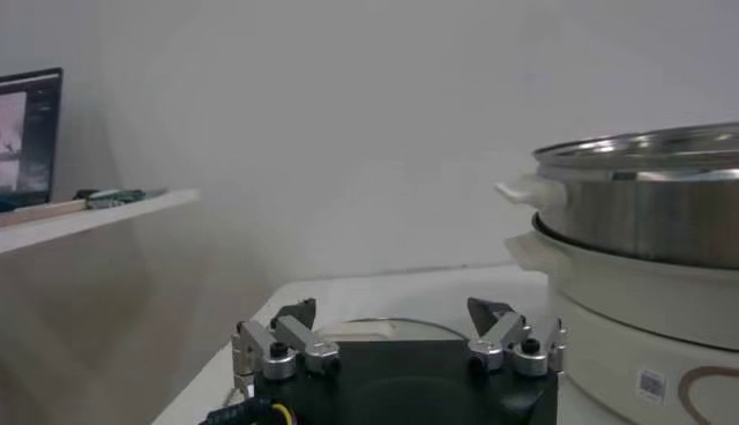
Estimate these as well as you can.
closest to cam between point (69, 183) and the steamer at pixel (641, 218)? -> the steamer at pixel (641, 218)
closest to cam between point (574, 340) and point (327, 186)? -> point (574, 340)
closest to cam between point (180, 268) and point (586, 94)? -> point (586, 94)
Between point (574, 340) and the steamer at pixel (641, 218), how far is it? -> about 13 cm
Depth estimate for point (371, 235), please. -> about 71 cm
